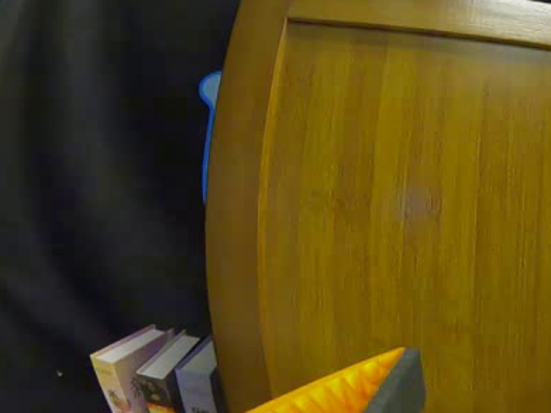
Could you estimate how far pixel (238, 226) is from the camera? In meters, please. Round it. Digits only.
0.25
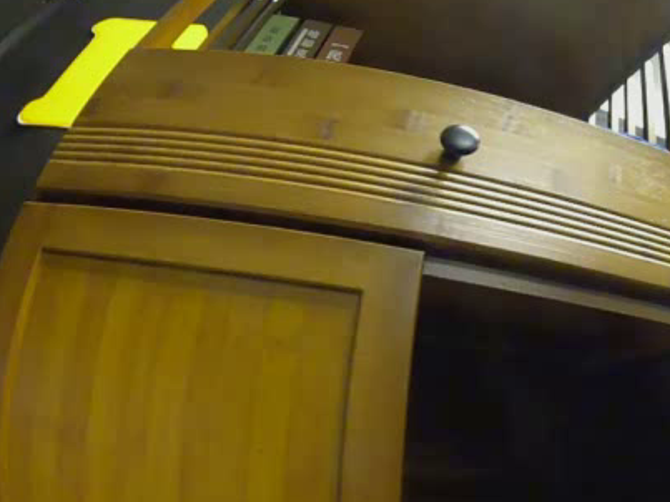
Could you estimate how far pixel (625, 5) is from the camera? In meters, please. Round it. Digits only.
0.62
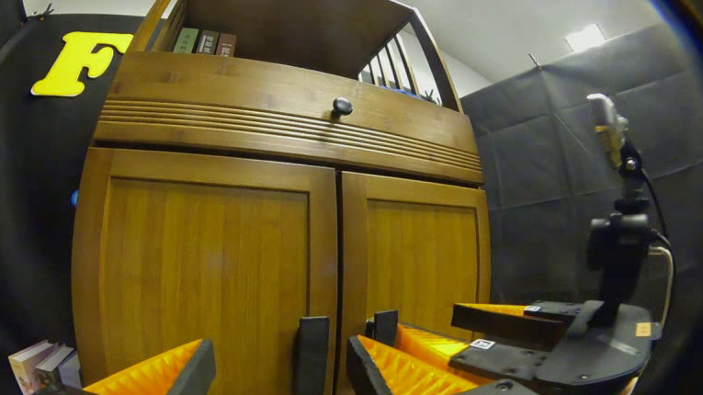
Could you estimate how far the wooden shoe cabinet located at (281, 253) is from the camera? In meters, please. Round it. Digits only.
0.29
